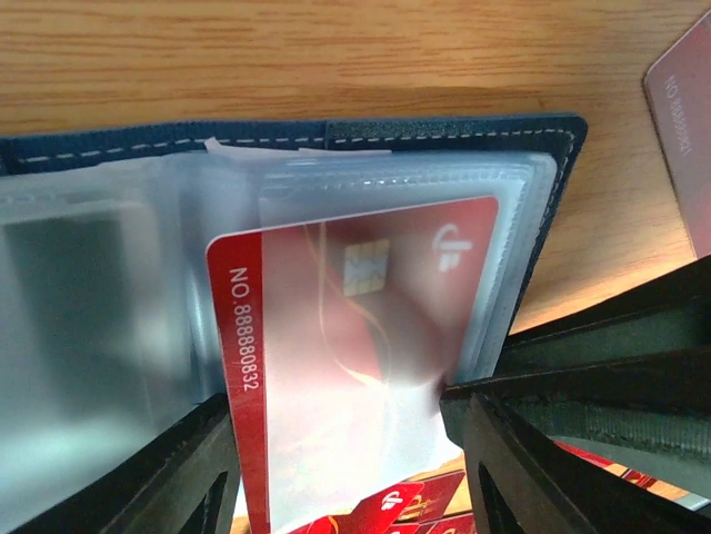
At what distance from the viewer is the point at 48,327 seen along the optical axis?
0.231ft

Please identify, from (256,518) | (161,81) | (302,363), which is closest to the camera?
(161,81)

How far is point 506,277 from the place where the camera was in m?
0.095

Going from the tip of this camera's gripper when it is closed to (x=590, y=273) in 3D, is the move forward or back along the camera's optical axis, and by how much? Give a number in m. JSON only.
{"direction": "forward", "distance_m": 0.032}

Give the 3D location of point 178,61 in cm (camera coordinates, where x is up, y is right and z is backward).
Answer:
(2.9, -2.5, -6.2)

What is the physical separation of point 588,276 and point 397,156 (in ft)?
0.275

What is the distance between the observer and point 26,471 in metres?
0.083

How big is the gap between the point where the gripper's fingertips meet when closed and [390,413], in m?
0.012

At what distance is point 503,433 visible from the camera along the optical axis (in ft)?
0.251

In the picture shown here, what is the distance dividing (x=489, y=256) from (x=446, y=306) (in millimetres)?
14

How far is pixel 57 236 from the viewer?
0.211 feet

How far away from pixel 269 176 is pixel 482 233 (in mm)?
43

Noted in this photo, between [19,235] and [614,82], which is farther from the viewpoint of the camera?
[614,82]

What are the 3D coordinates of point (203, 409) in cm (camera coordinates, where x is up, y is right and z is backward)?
(-2.8, -2.8, -8.2)

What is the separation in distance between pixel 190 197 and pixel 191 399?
0.045 metres

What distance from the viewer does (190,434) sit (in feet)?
0.242

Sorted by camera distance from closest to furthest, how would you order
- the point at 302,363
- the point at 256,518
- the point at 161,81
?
the point at 161,81 < the point at 302,363 < the point at 256,518

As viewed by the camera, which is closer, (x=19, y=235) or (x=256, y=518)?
(x=19, y=235)

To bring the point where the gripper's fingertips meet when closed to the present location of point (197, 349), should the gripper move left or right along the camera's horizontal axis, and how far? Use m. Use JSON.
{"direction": "left", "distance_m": 0.030}

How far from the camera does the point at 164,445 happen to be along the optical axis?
0.069 m

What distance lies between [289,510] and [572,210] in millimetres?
104

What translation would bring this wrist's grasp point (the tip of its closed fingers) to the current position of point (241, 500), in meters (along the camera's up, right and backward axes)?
(-0.022, -0.027, -0.007)

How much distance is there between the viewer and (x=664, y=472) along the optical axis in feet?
0.234

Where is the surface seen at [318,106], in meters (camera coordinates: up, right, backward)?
(0.026, -0.006, -0.072)

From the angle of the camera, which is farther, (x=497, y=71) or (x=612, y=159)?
(x=612, y=159)

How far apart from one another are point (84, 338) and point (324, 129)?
0.054m

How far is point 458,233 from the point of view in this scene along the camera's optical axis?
83 mm
